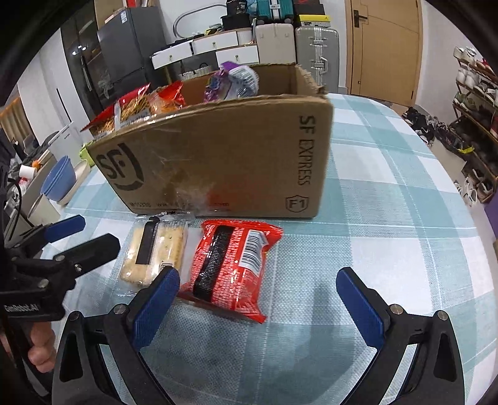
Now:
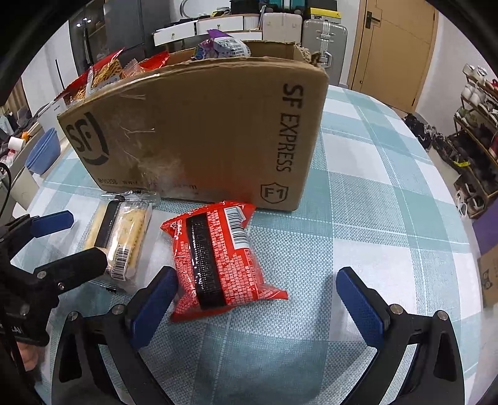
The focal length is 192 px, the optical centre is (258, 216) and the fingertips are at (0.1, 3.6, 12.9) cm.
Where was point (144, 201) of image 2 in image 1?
[181, 220]
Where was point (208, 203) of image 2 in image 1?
[241, 218]
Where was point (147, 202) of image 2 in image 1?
[184, 221]
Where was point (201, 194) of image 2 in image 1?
[233, 210]
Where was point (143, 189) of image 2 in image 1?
[177, 209]
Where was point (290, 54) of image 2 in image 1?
[293, 74]
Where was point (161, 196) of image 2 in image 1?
[195, 214]
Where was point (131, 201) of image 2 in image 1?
[167, 221]
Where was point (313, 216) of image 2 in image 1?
[331, 219]
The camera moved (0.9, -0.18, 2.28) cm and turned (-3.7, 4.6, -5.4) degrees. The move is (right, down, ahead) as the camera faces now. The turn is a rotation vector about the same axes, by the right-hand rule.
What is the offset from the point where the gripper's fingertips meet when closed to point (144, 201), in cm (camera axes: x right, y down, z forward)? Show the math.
In image 1: (181, 220)
Lens distortion: too large to triangulate
Estimated depth: about 14.1 cm
Right of the camera: about -9.6 cm
Down from the camera: about -1.3 cm
From the fingertips = (right, down, depth) - fingertips = (-9.6, -1.3, 14.1) - (0.1, 3.6, 12.9) = (-9.7, -4.9, 1.2) cm
Is that point where the fingertips would close? no
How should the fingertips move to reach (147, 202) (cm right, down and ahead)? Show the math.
In image 1: (184, 221)
Lens distortion: too large to triangulate
Estimated depth: about 14.1 cm
Right of the camera: about -9.3 cm
Down from the camera: about -1.1 cm
From the fingertips = (right, down, depth) - fingertips = (-9.3, -1.1, 14.1) - (0.1, 3.6, 12.9) = (-9.4, -4.7, 1.2) cm
Is that point where the fingertips would close? no
